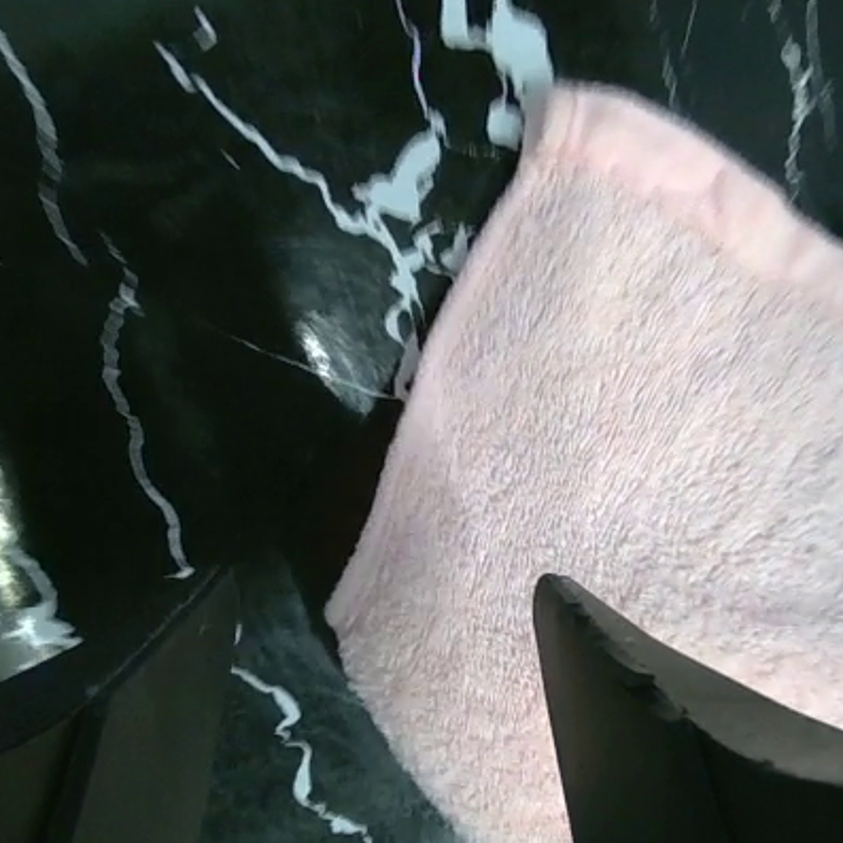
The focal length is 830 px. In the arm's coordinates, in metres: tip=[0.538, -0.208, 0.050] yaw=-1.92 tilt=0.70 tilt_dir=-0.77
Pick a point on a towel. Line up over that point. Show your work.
Towel: at (682, 406)
Where the gripper would land: (344, 550)
Gap right in the picture ≈ 0.078 m
Gap up in the picture ≈ 0.029 m
Picture right, in the arm's axes = (cos(yaw), sin(yaw)) = (cos(-1.92), sin(-1.92)) = (-0.342, -0.940)
Picture up, in the arm's axes = (-sin(yaw), cos(yaw)) = (0.940, -0.342)
Move = gap right × picture right + gap up × picture up = 0.078 × (-0.342, -0.940) + 0.029 × (0.940, -0.342) = (0.001, -0.083) m
Goal = tip + move = (0.538, -0.208) + (0.001, -0.083) = (0.539, -0.291) m
Length of the move = √(0.001² + (-0.083)²) = 0.083 m
Lined up before the move (within 0.02 m)? 0.083 ≥ 0.02, so no
